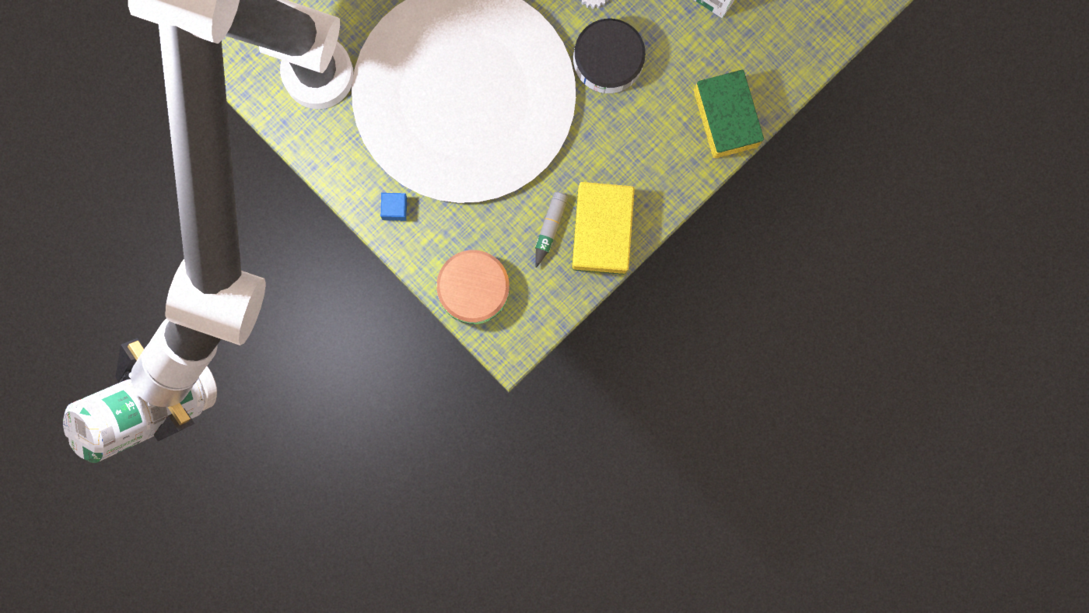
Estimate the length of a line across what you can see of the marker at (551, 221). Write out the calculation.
True span ≈ 9.3 cm
Endpoints: (536, 267), (561, 193)
Span in the image = sqrt((561 - 536)^2 + (267 - 193)^2) = 78 px
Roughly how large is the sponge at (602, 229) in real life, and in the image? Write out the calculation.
True span ≈ 10.3 cm
Endpoints: (599, 271), (606, 184)
Span in the image = sqrt((606 - 599)^2 + (271 - 184)^2) = 87 px
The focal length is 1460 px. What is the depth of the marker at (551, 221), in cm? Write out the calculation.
Distance = focal length * true span / span in the image = 1460 * 9.3 / 78 = 174.1 cm
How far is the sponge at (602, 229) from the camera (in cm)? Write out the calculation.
Distance = focal length * true span / span in the image = 1460 * 10.3 / 87 = 172.9 cm
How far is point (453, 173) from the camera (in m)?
1.735
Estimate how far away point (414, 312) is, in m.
2.351
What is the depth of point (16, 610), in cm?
228.2
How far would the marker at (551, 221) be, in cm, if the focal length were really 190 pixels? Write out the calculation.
Distance = focal length * true span / span in the image = 190 * 9.3 / 78 = 22.7 cm
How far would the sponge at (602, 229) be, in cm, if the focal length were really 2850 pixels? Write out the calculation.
Distance = focal length * true span / span in the image = 2850 * 10.3 / 87 = 337.4 cm
